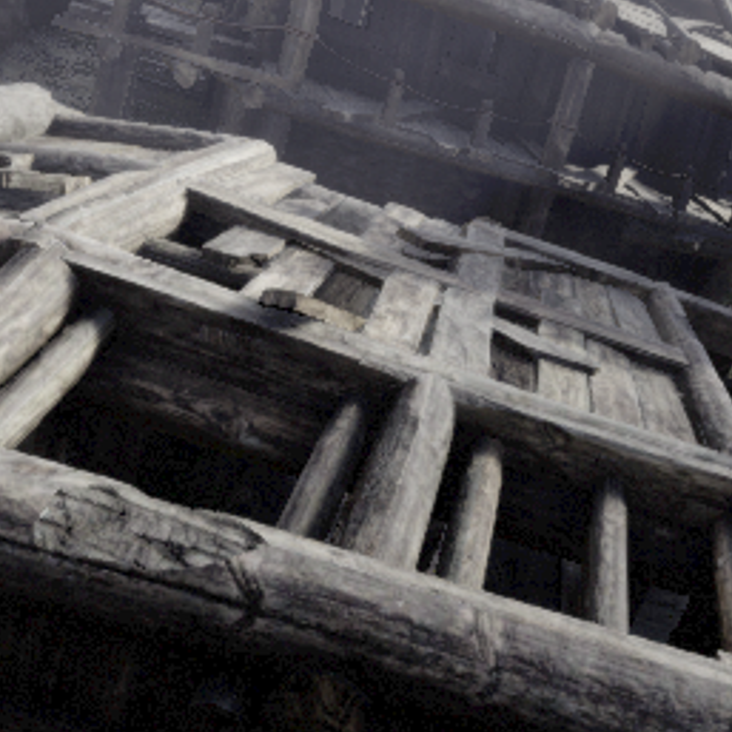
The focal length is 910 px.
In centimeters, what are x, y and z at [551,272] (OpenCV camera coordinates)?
(190, -90, 926)

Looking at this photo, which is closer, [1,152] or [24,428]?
[24,428]

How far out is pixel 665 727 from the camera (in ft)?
10.7

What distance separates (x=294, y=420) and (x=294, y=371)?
28cm

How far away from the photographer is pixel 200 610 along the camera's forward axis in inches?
132

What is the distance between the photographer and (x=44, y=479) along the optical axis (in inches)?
140

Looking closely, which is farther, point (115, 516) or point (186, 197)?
point (186, 197)

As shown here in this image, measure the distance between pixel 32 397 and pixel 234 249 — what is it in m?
2.32

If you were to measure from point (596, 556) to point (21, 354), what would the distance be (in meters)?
3.12

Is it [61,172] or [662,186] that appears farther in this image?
[662,186]

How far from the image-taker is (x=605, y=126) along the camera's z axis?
18599 millimetres

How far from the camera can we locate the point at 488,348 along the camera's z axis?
612cm

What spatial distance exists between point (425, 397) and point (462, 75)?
44.4ft

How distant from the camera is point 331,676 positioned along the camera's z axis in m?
3.33

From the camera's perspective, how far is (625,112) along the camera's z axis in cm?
1859

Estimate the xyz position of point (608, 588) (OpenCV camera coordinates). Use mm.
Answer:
(1244, 1142, 4432)

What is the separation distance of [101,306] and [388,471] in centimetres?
201

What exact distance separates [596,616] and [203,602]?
1.99 metres

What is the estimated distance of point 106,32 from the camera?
1412cm

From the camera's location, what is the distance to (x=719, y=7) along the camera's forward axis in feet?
59.7

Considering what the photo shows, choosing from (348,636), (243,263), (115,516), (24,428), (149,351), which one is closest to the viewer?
(348,636)

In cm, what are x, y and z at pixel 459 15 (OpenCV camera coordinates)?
(159, -533, 1523)

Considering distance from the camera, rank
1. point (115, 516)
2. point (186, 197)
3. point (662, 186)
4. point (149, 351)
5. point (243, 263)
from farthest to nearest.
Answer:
1. point (662, 186)
2. point (186, 197)
3. point (243, 263)
4. point (149, 351)
5. point (115, 516)
